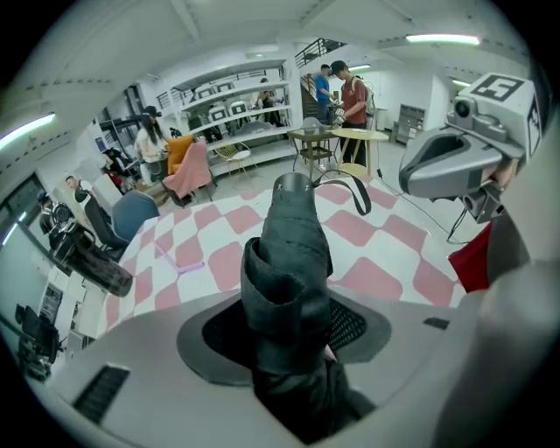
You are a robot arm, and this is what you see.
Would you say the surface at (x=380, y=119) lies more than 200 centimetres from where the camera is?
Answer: Yes.
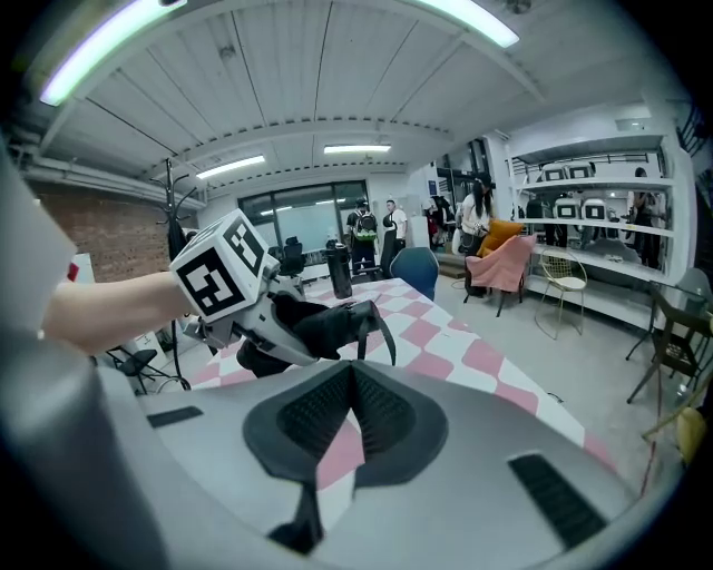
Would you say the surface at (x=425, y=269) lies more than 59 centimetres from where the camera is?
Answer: Yes.
